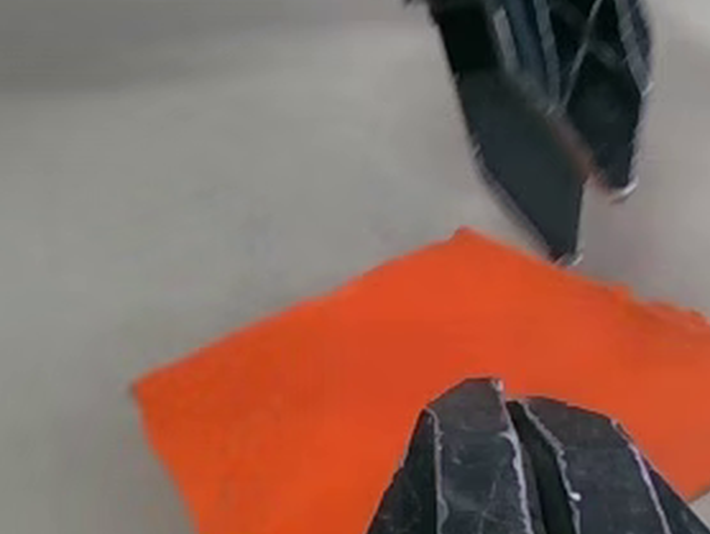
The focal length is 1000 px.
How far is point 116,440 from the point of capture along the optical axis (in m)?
0.185

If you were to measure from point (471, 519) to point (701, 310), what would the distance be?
156 mm

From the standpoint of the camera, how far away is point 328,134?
9.67 inches

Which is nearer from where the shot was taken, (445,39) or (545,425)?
(545,425)

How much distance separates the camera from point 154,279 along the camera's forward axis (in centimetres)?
21.2

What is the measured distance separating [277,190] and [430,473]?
16.3 centimetres

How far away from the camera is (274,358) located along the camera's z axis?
198 mm

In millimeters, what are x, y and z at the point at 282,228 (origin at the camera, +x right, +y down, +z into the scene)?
(-15, -8, 224)

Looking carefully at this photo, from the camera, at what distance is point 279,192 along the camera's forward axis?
0.232 m

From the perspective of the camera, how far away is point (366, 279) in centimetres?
21.3

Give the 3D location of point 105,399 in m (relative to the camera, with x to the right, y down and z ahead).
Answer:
(-0.046, 0.025, 0.191)

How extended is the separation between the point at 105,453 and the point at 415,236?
81 millimetres

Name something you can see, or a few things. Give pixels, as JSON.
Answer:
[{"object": "paper", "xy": [369, 410]}]

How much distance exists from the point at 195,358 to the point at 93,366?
0.063 ft

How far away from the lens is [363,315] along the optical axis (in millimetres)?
206

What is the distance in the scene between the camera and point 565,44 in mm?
170

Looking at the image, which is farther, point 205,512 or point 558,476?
point 205,512
